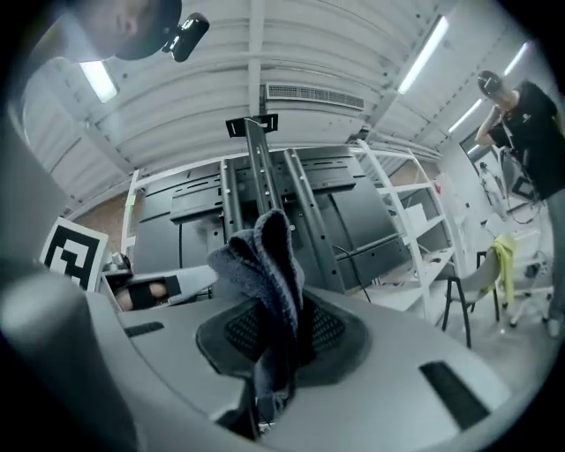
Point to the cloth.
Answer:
(264, 274)

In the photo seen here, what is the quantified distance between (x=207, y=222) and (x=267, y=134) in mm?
1429

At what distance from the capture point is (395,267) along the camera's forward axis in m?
0.418

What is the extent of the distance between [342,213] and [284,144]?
1.498m

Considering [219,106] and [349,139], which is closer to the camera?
[219,106]

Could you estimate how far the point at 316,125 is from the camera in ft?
4.612

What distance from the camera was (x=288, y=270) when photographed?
0.082 metres

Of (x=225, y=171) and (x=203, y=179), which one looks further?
(x=203, y=179)

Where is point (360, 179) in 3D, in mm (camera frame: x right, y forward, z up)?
(357, 572, 209)

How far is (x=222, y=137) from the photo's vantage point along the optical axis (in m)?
1.550

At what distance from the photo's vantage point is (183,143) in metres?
1.403

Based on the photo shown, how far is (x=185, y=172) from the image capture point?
0.546 meters

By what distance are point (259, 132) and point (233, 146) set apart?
1.325 meters

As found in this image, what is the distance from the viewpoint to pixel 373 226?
48.4 cm

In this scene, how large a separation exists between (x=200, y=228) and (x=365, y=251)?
0.598 m

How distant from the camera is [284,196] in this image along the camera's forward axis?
0.413m

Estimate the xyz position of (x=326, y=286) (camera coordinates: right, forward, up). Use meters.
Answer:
(0.098, 0.298, -0.152)

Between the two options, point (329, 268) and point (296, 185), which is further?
point (296, 185)
